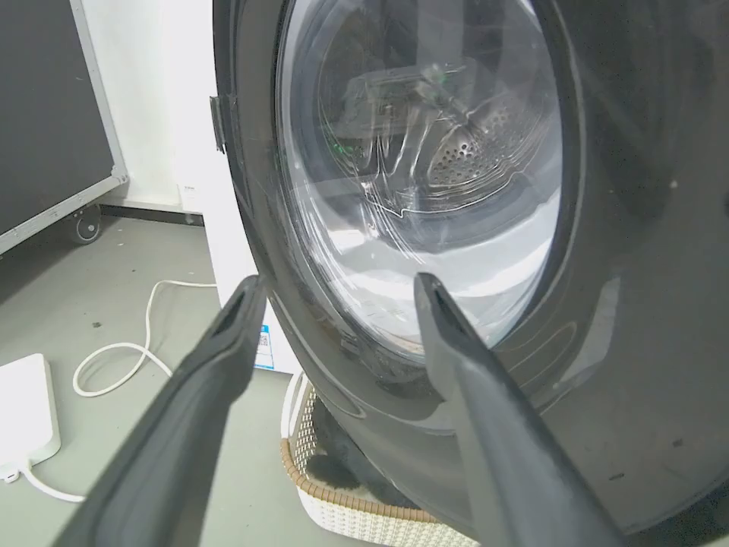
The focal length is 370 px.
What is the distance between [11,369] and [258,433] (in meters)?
0.50

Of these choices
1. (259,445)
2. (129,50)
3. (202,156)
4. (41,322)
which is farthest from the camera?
(129,50)

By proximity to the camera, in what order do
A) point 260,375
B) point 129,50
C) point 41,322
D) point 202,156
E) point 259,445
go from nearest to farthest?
1. point 202,156
2. point 259,445
3. point 260,375
4. point 41,322
5. point 129,50

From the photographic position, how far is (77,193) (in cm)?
95.7

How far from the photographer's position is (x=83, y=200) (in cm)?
98.0

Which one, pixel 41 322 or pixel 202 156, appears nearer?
pixel 202 156

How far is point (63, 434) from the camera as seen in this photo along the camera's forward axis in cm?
57.9

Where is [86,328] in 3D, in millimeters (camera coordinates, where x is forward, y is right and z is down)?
(784, -617, 123)

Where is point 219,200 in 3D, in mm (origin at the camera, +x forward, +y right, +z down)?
(487, -196, -97)

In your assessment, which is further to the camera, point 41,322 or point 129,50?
point 129,50

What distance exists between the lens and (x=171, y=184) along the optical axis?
1125 mm

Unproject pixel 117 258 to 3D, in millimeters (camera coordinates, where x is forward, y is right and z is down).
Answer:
(1017, -708, -41)

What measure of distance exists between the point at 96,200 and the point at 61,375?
2.095 feet

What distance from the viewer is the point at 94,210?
1.08m

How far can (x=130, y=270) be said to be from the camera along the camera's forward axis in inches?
38.12

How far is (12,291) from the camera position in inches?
34.73

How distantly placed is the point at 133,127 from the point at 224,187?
0.81 meters

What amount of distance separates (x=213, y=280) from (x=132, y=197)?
1.676ft

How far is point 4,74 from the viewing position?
71.0 centimetres

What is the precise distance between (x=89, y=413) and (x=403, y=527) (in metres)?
0.56

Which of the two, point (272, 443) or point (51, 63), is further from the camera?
point (51, 63)

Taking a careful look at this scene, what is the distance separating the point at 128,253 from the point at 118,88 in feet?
1.52

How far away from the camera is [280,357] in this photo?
645 millimetres
